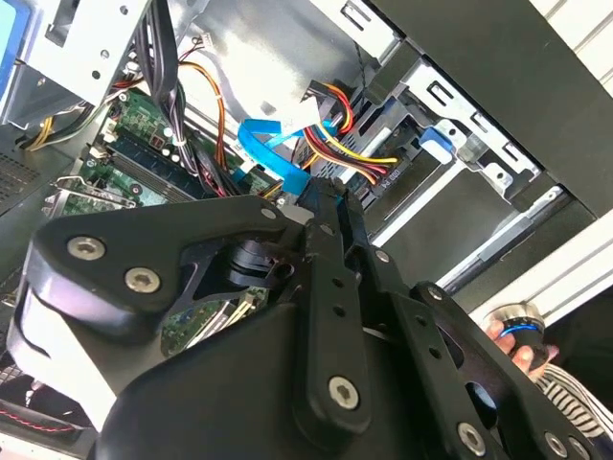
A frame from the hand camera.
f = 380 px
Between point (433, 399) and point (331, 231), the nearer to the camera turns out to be point (433, 399).
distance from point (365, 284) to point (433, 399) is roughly 5 centimetres
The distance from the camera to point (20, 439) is 29 centimetres.
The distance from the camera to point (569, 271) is 43 centimetres.
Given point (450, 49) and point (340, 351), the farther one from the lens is point (450, 49).
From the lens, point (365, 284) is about 12 centimetres away.
